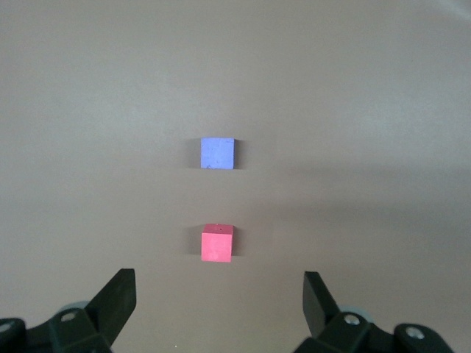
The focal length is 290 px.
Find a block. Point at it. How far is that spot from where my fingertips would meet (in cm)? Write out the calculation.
Where the fingertips would meet: at (219, 287), depth ≈ 16.4 cm
Block: at (216, 235), depth ≈ 56.8 cm
Forward = object depth - fingertip depth = 56.8 - 16.4 = 40.4 cm
Right of the fingertips ≈ -3.2 cm
Down from the fingertips ≈ 4.9 cm
Total distance = √(forward² + right² + down²) = √(40.4² + (-3.2)² + 4.9²) = 40.8 cm
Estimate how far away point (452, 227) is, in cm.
61.5
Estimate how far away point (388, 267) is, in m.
0.630
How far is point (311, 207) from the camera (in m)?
0.613
